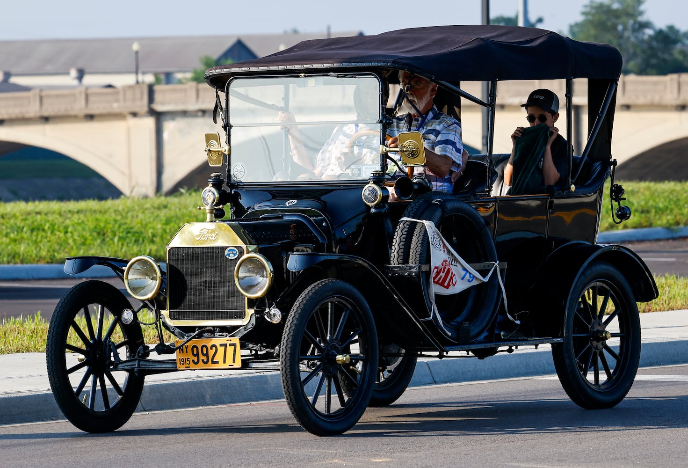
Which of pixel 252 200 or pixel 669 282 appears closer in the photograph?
pixel 252 200

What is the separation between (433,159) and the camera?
46.6ft

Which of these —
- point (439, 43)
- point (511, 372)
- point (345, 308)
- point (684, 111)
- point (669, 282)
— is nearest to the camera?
point (345, 308)

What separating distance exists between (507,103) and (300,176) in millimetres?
62029

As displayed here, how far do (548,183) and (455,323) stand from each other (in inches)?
89.1

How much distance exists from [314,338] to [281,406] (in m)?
3.33

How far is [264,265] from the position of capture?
12070mm

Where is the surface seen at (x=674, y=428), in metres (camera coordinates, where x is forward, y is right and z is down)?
(13.01, 1.82, 1.07)

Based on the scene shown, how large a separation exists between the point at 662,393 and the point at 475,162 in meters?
2.08

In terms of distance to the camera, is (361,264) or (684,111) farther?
(684,111)

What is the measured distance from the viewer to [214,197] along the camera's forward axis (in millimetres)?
13680

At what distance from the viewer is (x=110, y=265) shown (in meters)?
13.0

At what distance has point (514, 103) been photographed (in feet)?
248

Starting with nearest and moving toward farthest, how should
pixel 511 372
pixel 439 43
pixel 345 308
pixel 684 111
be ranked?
pixel 345 308
pixel 439 43
pixel 511 372
pixel 684 111

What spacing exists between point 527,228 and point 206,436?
3.19 metres

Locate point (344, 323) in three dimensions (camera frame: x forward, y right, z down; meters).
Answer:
(12.26, 0.00, 0.46)

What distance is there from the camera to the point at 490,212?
570 inches

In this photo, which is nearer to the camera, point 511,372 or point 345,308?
point 345,308

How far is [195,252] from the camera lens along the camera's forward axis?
497 inches

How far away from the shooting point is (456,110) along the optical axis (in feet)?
53.1

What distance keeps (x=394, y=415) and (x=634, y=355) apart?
6.13 ft

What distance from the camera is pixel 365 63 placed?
13227 mm

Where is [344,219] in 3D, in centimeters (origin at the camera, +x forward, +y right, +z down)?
(1329, 1, -8)
